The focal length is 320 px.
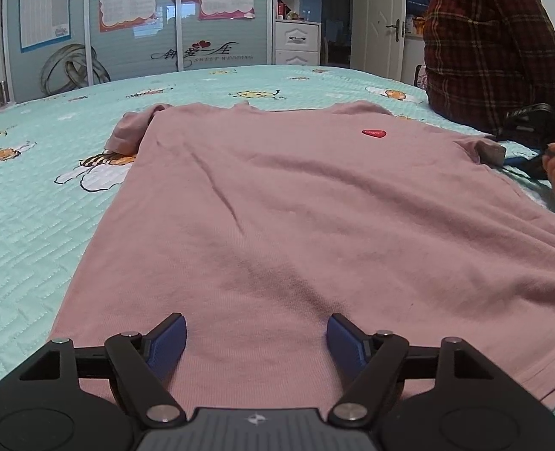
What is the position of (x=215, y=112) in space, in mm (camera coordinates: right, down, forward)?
(-104, -197, 516)

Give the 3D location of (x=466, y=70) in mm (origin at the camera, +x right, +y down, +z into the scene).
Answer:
(483, -396, 629)

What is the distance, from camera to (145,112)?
377 millimetres

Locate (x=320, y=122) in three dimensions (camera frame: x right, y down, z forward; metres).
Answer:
(0.068, -0.159, 0.473)

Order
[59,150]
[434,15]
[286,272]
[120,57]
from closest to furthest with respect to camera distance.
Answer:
[286,272]
[59,150]
[434,15]
[120,57]

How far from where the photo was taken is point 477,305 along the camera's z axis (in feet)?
0.52

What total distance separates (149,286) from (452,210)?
0.24 metres

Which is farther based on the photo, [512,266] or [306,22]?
[306,22]

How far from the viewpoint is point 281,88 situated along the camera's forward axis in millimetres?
814

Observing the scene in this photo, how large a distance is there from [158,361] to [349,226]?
164mm

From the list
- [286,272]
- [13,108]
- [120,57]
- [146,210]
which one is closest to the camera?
[286,272]

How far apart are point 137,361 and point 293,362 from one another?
75mm

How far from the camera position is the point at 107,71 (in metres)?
1.87

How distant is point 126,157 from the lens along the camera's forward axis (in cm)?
35.6

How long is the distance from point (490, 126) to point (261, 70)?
0.93 meters

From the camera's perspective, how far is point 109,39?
175.3 centimetres

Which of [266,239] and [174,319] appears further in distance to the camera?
[266,239]

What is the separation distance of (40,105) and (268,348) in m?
1.31

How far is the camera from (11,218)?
23.1 centimetres

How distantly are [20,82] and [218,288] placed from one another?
8.502 ft

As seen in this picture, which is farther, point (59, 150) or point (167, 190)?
point (59, 150)

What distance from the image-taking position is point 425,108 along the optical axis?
812mm

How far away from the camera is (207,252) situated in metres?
0.20
